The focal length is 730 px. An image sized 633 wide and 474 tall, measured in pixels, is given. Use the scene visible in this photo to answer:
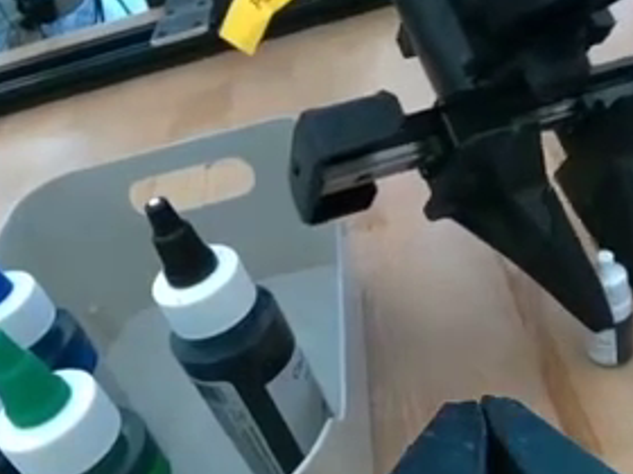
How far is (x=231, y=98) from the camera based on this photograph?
1.885ft

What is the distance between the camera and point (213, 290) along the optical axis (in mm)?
196

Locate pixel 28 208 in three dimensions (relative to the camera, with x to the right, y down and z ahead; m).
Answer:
(-0.126, -0.012, 0.343)

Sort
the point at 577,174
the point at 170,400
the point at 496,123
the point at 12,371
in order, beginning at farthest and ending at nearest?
1. the point at 170,400
2. the point at 577,174
3. the point at 496,123
4. the point at 12,371

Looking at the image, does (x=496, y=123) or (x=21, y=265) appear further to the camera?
(x=21, y=265)

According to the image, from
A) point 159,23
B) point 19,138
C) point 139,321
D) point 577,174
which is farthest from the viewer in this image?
point 159,23

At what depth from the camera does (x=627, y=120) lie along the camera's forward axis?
0.255 m

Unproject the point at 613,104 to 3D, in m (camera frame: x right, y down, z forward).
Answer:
(0.107, -0.048, 0.256)

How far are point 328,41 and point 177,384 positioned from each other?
1.200 feet

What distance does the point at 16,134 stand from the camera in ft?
2.108

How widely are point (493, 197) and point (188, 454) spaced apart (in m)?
0.160

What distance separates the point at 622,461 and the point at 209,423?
0.166m

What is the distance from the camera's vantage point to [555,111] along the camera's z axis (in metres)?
0.256

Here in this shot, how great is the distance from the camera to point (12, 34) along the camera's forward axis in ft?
10.670

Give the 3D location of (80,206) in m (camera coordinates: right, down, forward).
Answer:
(-0.107, -0.013, 0.355)

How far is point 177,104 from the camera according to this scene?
591mm

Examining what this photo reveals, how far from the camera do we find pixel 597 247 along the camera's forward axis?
267mm

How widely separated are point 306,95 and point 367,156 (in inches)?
12.43

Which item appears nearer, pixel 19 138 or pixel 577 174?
pixel 577 174

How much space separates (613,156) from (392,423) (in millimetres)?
130

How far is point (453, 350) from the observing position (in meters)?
0.301

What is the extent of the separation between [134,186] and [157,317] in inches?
2.73

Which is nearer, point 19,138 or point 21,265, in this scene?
point 21,265
